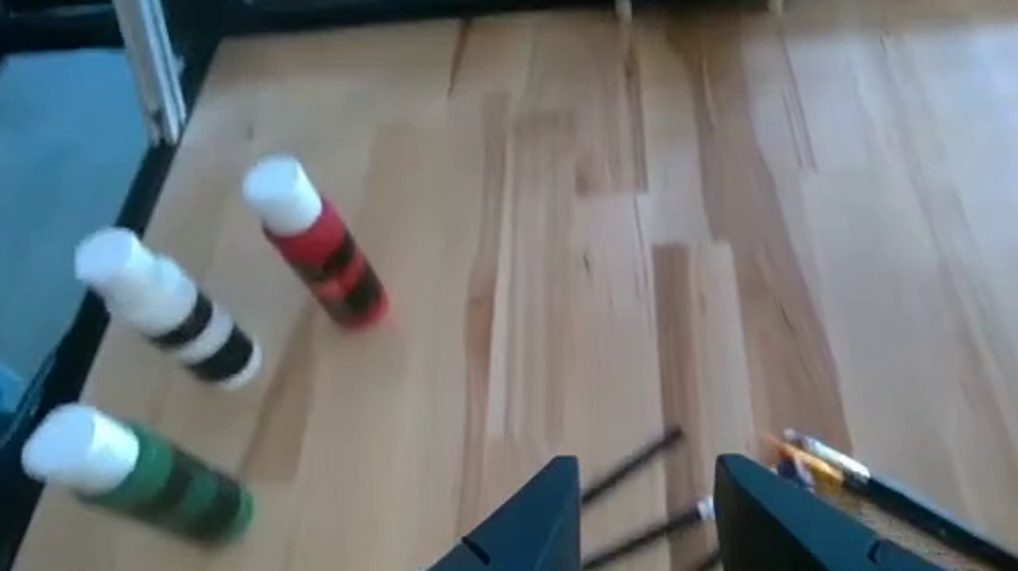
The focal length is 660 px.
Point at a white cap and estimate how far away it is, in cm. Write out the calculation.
Location: (80, 450)
Opposite edges: (69, 485), (95, 408)
Apparent size = √((95 - 69)² + (485 - 408)²) = 81 px
Physical size ≈ 2.8 cm
Distance from the camera = focal length × physical size / apparent size = 660 × 2.8 / 81 = 22.8 cm
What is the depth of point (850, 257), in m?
0.36
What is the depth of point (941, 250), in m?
0.35
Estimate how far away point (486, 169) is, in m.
0.41
